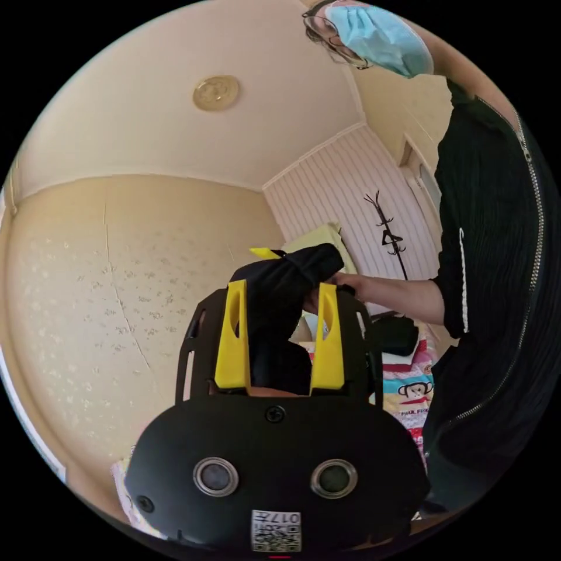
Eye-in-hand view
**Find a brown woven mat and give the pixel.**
not in view

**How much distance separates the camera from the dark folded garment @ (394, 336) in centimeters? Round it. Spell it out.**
sixty-six centimetres

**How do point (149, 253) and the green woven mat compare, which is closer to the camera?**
not in the image

